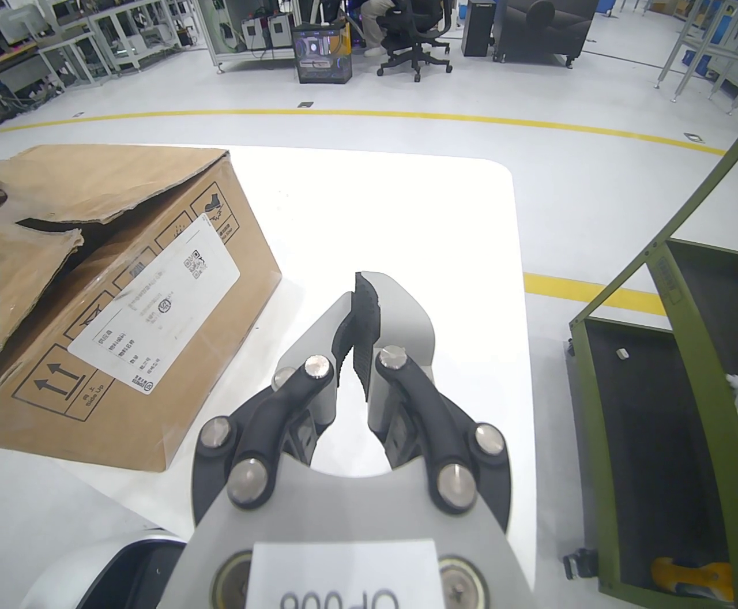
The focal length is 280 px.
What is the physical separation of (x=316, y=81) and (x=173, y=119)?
130.6 centimetres

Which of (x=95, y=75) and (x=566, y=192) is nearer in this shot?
(x=566, y=192)

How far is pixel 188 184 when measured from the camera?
0.674 feet

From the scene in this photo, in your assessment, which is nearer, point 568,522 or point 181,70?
point 568,522

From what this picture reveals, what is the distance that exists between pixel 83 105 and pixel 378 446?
4779 millimetres

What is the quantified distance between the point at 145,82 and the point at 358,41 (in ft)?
8.475

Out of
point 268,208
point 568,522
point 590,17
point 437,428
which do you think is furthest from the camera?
point 590,17

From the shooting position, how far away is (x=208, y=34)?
272.3 centimetres

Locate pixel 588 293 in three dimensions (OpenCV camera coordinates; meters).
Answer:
(0.882, -0.002, 1.009)

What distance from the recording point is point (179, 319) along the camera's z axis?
218 mm

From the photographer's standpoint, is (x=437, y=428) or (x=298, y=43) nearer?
(x=437, y=428)

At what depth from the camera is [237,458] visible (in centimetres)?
6.1

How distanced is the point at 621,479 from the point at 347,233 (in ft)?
2.675

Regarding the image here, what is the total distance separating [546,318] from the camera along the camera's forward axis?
3.165 feet

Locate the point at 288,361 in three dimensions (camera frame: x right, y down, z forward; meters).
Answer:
(-0.023, 0.022, 0.090)

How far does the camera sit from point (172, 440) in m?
0.237

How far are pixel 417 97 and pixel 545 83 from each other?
1.185m

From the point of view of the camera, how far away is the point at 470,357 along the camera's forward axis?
275mm

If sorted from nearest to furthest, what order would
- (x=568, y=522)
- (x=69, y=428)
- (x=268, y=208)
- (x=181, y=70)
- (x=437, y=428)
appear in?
(x=437, y=428), (x=69, y=428), (x=268, y=208), (x=568, y=522), (x=181, y=70)

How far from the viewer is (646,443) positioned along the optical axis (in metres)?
0.601

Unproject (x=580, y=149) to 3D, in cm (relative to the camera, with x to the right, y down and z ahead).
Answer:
(137.9, -90.0, 160.2)

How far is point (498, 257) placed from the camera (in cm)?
34.6

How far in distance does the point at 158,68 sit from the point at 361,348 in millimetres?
5218
